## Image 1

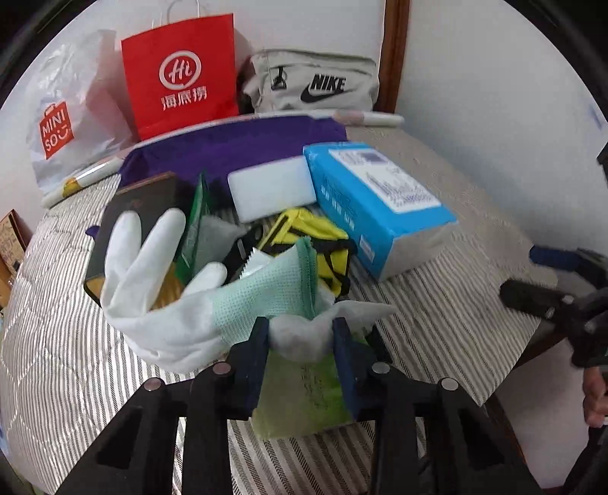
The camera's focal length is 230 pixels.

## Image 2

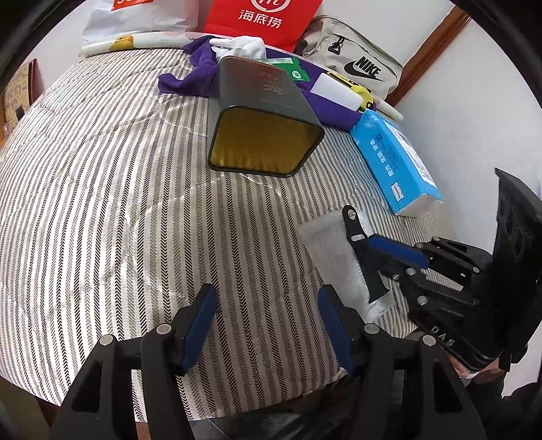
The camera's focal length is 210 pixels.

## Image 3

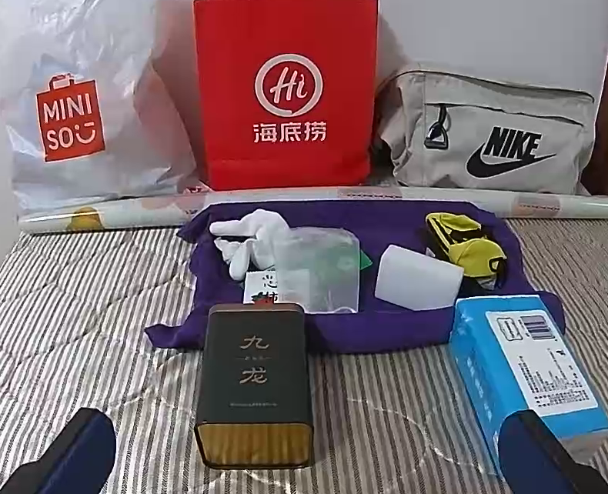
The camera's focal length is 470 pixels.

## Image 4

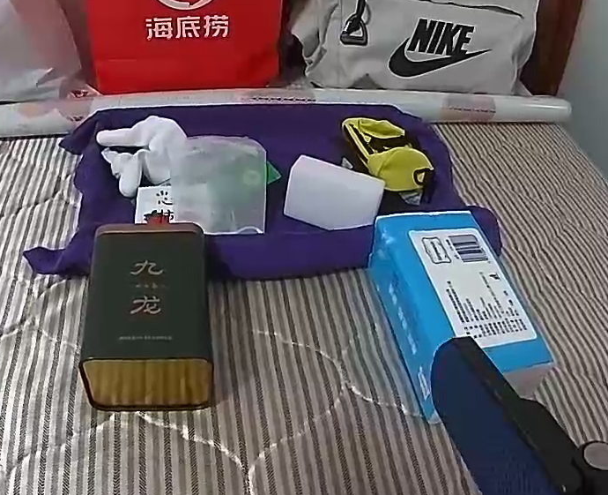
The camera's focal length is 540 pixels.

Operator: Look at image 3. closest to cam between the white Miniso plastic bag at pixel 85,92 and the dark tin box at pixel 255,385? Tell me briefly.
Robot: The dark tin box is closest.
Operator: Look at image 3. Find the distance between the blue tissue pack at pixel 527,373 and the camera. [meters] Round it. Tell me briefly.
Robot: Estimated at 0.32 meters.
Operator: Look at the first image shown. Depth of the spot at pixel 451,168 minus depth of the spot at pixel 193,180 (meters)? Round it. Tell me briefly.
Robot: My estimate is 0.11 meters.
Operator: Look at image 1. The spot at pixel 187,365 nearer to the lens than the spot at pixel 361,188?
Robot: Yes.
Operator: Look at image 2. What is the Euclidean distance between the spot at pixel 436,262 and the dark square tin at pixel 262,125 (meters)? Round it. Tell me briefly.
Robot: 0.18 meters or so.
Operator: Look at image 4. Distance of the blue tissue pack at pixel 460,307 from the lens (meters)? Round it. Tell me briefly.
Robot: Around 0.36 meters.
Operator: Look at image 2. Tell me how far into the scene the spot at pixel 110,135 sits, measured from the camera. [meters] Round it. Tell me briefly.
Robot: Approximately 0.13 meters.
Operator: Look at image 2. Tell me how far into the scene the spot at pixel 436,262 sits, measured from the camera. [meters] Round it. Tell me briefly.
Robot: Roughly 0.14 meters.
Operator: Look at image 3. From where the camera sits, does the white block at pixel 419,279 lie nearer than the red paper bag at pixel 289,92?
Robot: Yes.
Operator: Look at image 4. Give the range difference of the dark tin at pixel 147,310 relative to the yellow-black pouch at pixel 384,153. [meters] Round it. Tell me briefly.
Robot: My estimate is -0.16 meters.
